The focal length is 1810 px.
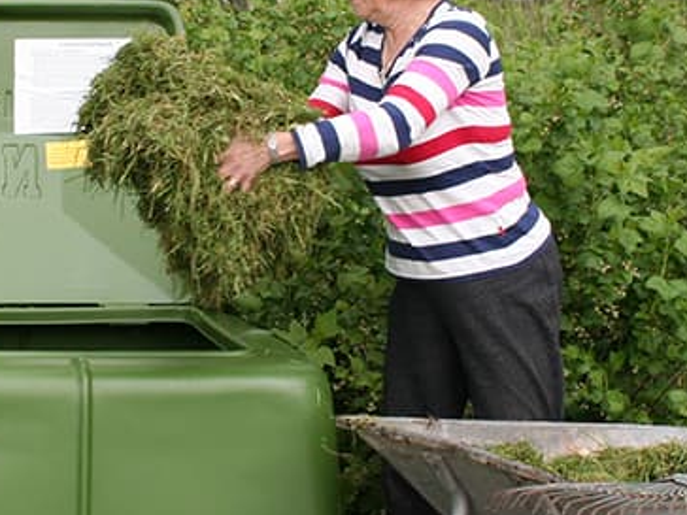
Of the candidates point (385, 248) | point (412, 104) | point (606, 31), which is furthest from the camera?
point (606, 31)

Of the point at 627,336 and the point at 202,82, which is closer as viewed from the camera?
the point at 202,82

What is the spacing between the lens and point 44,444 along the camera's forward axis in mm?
3485

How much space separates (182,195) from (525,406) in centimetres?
86

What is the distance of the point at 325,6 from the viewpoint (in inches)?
195

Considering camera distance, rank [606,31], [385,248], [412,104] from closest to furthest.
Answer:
[412,104] < [385,248] < [606,31]

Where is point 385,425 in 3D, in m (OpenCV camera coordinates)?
(0.08, 0.31, 3.37)

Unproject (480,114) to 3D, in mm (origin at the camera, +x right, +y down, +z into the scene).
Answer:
(274, -287, 3659)

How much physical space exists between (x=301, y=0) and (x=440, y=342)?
144cm

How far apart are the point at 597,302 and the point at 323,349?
67 centimetres

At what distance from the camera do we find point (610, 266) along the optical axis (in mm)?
4309

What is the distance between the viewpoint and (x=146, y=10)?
179 inches

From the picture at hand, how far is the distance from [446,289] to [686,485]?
0.72 m

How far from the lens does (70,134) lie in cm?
457

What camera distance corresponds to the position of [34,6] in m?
4.56

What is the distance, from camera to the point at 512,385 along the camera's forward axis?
3.75m

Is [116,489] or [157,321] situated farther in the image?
[157,321]

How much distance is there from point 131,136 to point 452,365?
0.88 m

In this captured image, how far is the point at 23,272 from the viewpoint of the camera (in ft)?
14.6

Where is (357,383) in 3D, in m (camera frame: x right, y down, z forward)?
(0.03, 0.31, 4.45)

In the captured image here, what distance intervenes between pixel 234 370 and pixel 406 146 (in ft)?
1.87

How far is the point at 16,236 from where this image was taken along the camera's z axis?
4505mm

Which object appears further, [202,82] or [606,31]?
[606,31]
